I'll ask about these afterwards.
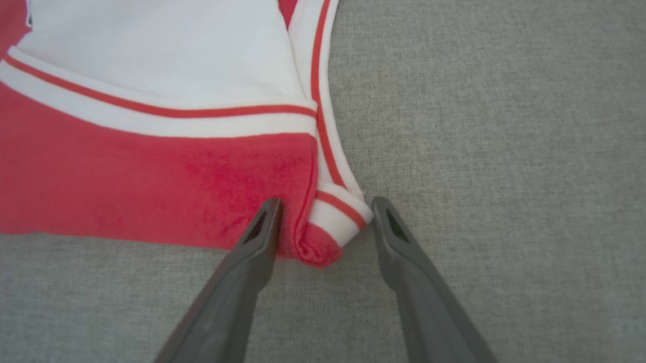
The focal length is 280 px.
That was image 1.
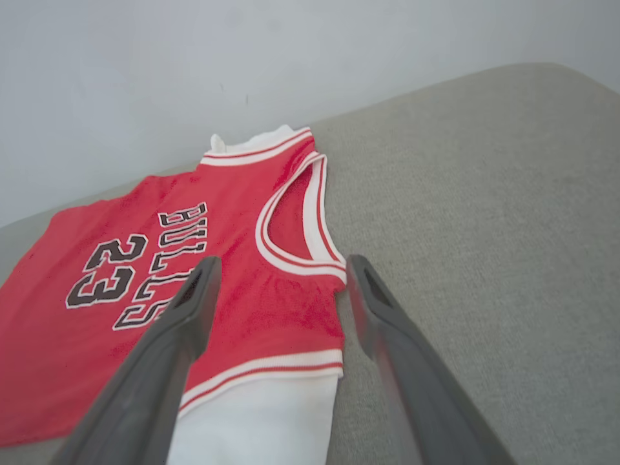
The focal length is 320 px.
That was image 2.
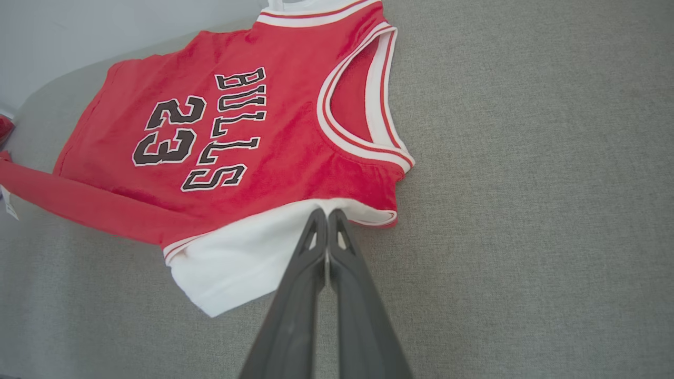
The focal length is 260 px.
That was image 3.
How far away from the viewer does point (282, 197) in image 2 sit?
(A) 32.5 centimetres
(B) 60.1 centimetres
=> A
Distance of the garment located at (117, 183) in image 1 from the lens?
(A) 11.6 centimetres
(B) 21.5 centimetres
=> A
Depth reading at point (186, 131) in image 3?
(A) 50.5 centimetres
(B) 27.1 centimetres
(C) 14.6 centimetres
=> B
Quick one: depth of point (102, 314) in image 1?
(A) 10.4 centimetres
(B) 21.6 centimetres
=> A
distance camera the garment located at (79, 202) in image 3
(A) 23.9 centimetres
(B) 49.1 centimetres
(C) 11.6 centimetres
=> A
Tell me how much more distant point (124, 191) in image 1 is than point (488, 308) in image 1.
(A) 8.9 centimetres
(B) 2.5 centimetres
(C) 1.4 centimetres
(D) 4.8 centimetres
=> B
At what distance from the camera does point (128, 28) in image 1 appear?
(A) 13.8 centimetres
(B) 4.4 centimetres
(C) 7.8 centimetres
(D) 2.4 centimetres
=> A
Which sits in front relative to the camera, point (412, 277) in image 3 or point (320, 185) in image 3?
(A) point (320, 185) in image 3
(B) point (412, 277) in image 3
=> B
